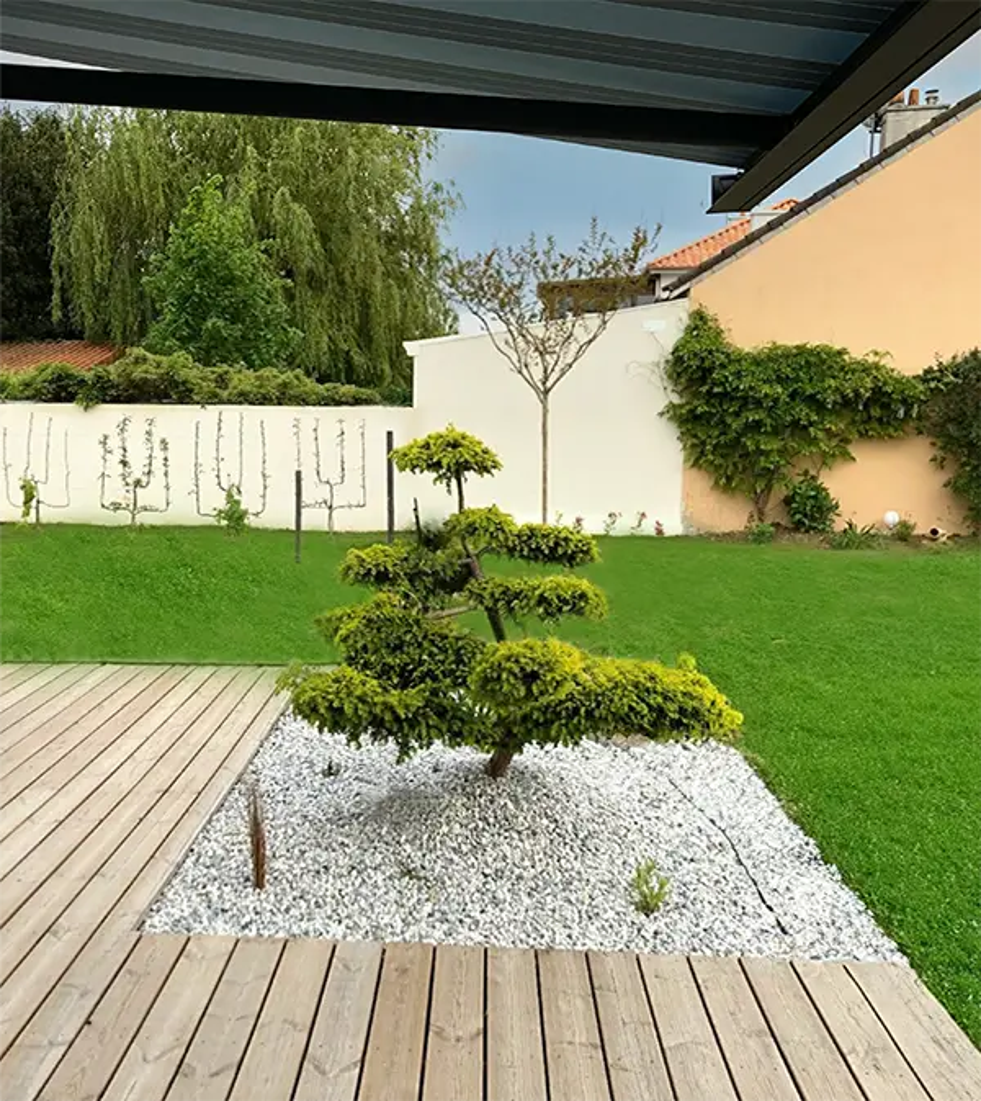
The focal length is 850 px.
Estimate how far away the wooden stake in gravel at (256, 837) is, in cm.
225.2
